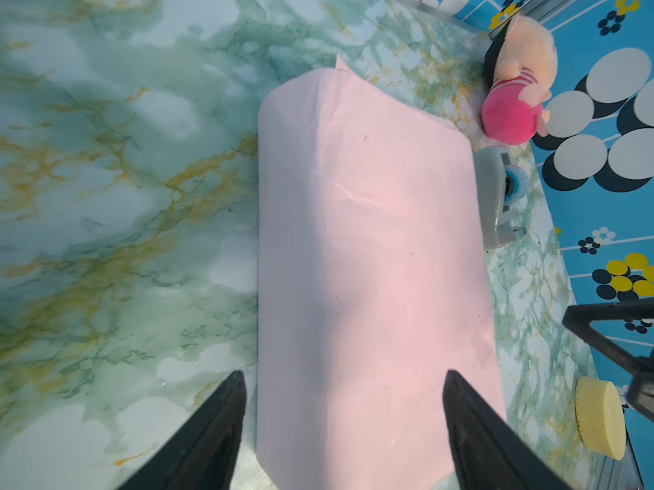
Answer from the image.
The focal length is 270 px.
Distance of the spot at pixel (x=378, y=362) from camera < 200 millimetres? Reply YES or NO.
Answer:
YES
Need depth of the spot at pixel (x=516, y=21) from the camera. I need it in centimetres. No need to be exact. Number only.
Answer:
36
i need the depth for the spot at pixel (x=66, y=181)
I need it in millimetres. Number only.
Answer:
142
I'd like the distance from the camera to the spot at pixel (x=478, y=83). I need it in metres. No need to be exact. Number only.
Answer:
0.41
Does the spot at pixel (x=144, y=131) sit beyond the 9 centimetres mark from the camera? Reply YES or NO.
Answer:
YES
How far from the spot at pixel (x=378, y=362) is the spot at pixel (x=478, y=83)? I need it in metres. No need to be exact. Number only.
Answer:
0.45
